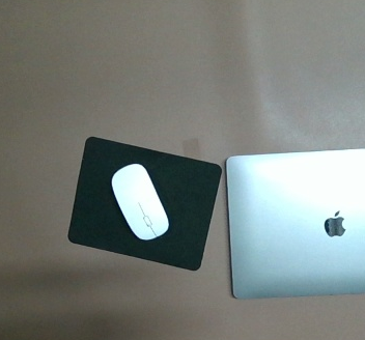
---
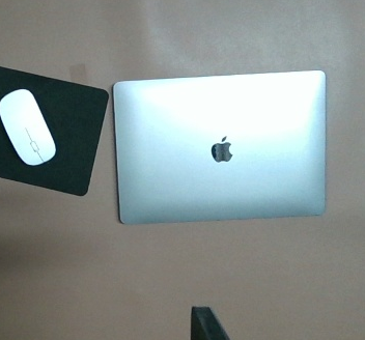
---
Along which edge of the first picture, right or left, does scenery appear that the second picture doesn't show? left
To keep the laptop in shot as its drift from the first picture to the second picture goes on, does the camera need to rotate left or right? left
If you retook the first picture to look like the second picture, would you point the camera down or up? down
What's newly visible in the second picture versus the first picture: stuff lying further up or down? down
